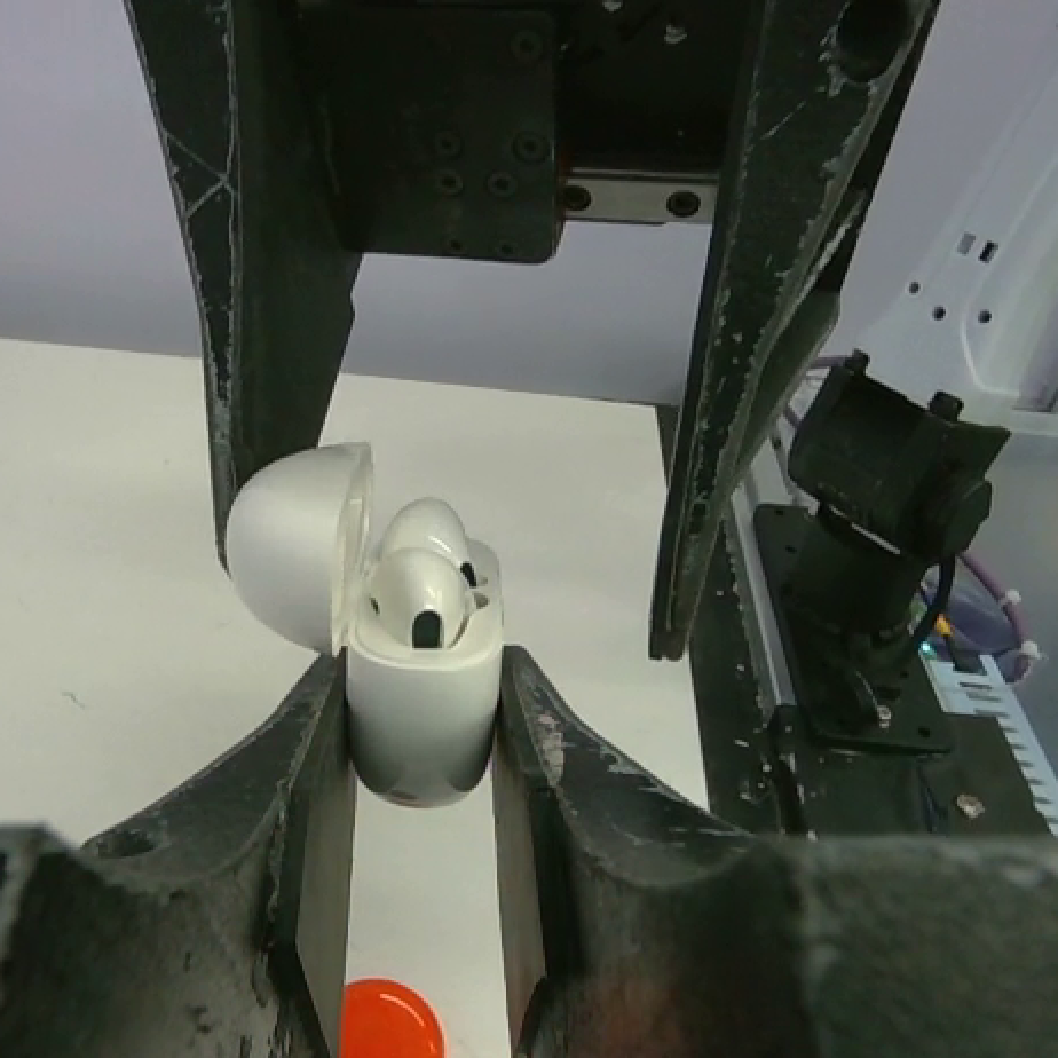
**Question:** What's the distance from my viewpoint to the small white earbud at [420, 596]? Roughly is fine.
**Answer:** Somewhere near 11 centimeters.

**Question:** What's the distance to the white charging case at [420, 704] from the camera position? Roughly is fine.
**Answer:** Around 11 centimeters.

